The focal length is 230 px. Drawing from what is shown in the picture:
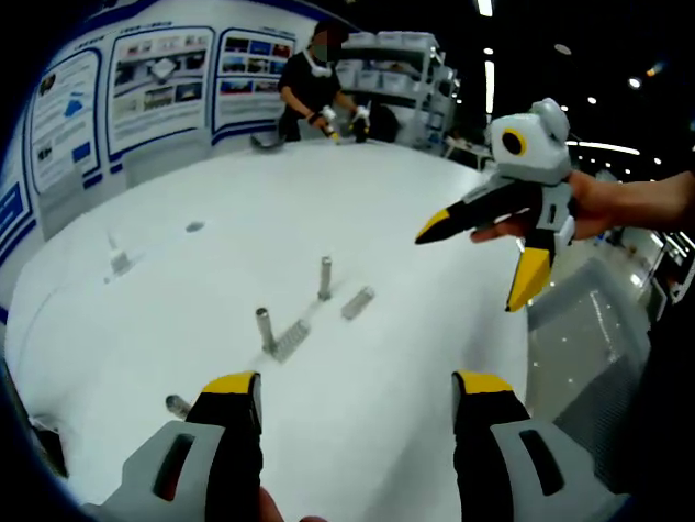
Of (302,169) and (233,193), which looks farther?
(302,169)

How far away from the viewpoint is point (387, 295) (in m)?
0.304

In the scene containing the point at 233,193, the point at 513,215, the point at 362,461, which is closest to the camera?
the point at 362,461

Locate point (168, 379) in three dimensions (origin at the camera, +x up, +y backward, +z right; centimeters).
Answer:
(-11.8, -16.1, -18.2)

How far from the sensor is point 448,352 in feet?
0.775

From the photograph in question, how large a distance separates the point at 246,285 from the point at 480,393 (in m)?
0.285

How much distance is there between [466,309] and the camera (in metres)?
0.295

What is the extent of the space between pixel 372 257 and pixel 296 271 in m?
0.123

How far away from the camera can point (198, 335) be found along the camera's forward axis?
0.212 meters

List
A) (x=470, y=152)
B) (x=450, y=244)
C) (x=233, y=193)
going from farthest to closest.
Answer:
(x=470, y=152) > (x=233, y=193) > (x=450, y=244)

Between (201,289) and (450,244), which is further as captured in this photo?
(450,244)

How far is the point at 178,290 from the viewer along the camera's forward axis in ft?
0.838

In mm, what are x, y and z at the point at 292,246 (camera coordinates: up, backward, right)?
(23, -365, -88)

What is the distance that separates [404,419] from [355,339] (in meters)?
0.102

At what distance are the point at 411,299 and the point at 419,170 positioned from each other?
2.689ft

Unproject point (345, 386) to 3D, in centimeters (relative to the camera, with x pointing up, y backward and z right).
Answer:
(-11.7, -19.7, -0.3)

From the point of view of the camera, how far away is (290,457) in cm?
13.4

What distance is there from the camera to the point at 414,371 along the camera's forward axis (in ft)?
0.703

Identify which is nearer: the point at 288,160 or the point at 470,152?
the point at 288,160

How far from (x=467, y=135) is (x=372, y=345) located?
6.410 metres

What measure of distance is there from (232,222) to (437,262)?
386 millimetres

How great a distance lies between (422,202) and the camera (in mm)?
608

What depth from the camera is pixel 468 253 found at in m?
0.421
